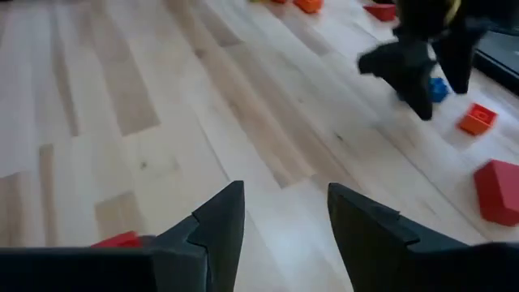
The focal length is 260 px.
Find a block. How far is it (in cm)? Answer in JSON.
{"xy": [496, 178], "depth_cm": 27.2}
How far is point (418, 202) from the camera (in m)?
0.28
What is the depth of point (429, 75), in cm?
26.4
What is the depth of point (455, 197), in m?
0.29
